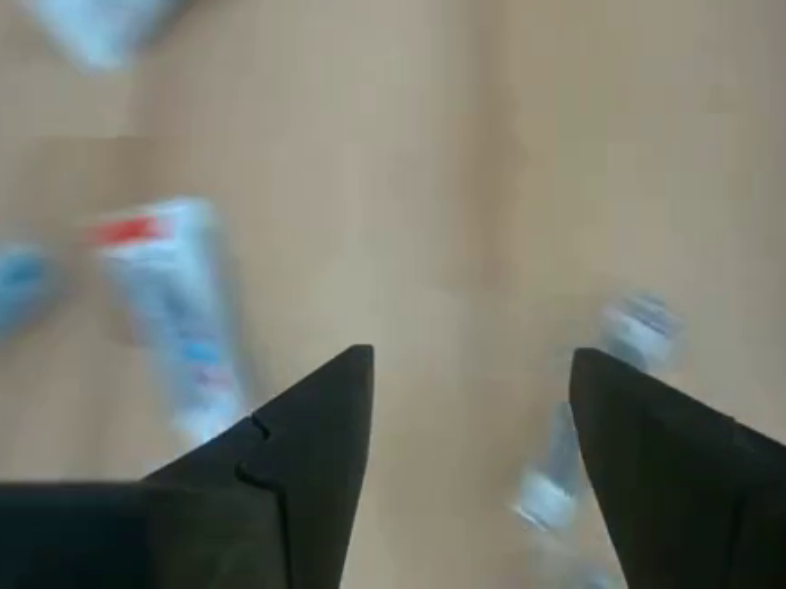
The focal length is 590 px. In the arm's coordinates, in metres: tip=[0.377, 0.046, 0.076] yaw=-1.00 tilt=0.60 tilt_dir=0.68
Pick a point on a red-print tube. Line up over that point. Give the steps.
Red-print tube: pixel (173, 341)
Spot straight below the gripper: (481, 384)
Error right in the image ≈ -0.095 m
Error up in the image ≈ 0.012 m
Image right, in the arm's axes = (cos(yaw), sin(yaw)) = (cos(-1.00), sin(-1.00)) = (0.540, -0.841)
Image up, in the arm's axes = (-sin(yaw), cos(yaw)) = (0.841, 0.540)
Move = error right * image right + error up * image up = -0.095 * (0.540, -0.841) + 0.012 * (0.841, 0.540) = (-0.041, 0.086) m
Goal = tip + move = (0.377, 0.046) + (-0.041, 0.086) = (0.336, 0.132) m
Distance to move = sqrt((-0.041)^2 + 0.086^2) = 0.095 m
Lined up before moving (within 0.02 m)? 0.095 >= 0.02, so no
